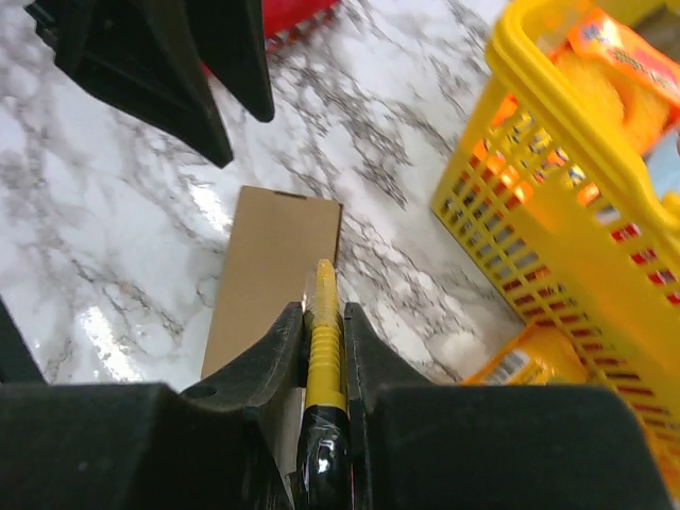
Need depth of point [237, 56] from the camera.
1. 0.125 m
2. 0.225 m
2
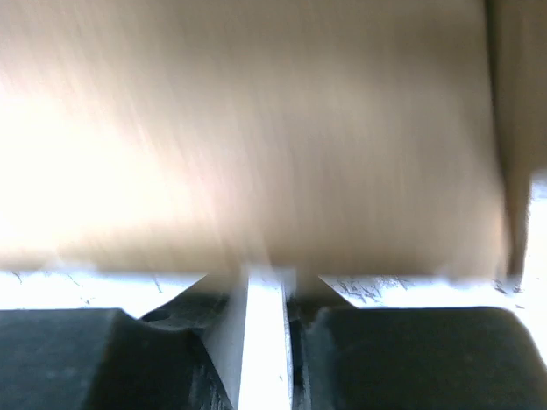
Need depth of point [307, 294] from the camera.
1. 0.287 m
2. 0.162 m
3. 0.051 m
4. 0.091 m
4
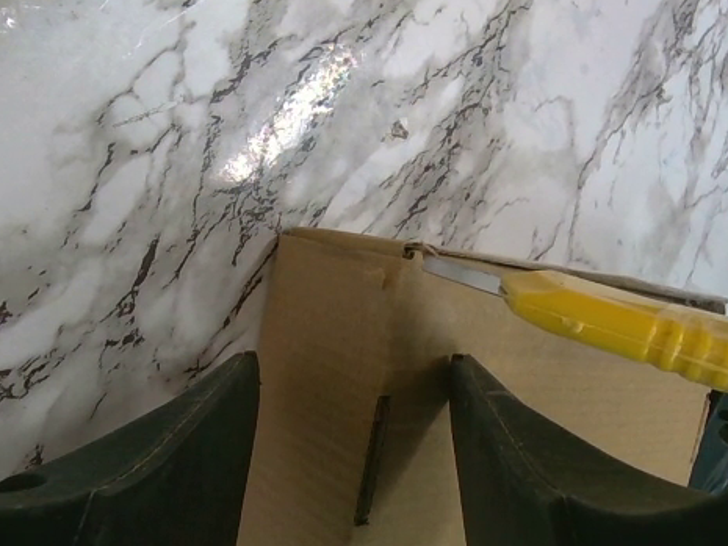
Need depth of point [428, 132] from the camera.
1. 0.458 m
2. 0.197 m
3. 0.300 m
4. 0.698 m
2
